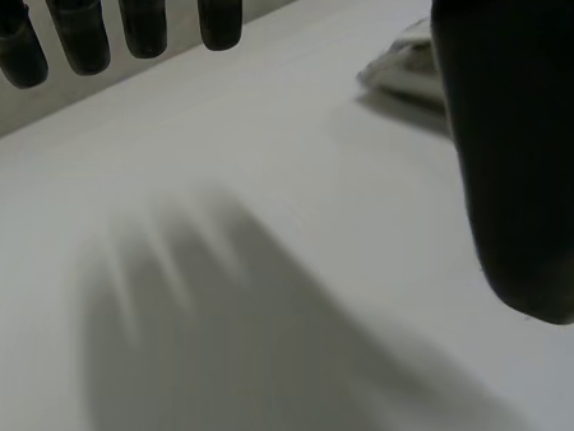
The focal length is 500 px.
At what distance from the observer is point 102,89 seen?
0.612m

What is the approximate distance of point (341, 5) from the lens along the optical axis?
0.581 metres

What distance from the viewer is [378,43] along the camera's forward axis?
1.447 ft

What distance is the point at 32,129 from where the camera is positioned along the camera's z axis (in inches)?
22.11

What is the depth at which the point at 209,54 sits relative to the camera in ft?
1.922
